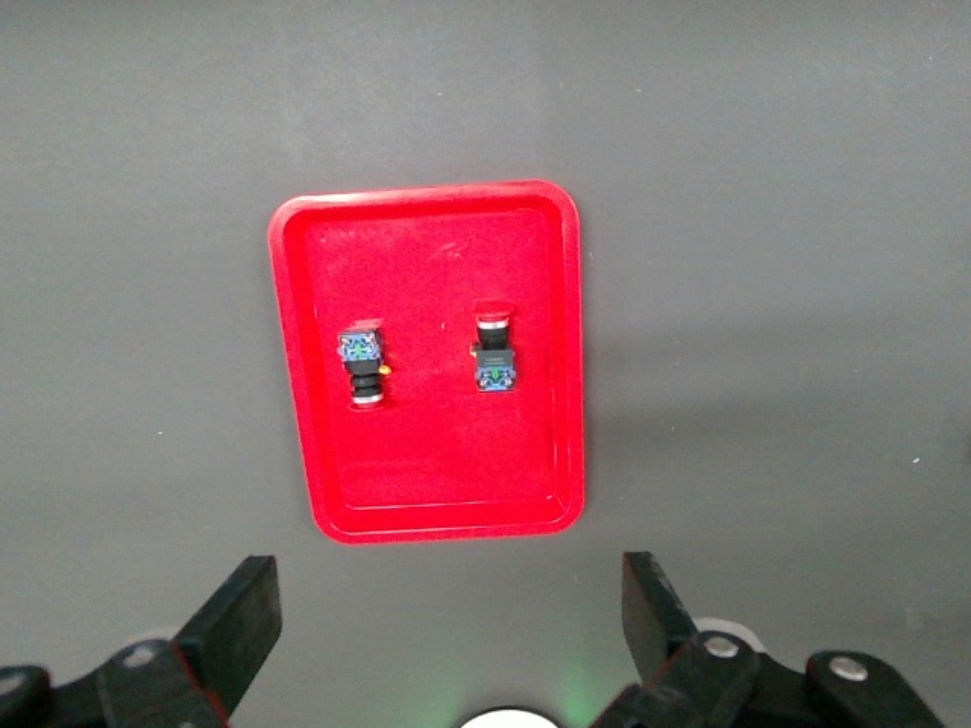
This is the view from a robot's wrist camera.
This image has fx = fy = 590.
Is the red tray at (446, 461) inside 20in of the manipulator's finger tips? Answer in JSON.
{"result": true}
